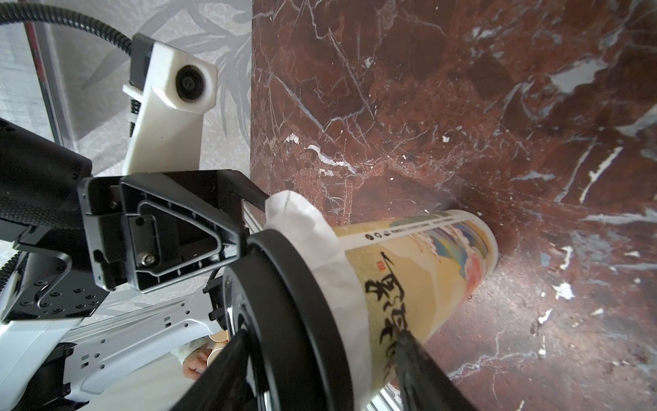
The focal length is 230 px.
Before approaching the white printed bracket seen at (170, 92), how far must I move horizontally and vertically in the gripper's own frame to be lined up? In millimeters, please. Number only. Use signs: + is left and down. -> 92, -83
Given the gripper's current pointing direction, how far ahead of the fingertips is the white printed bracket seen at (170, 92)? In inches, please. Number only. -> 3.5
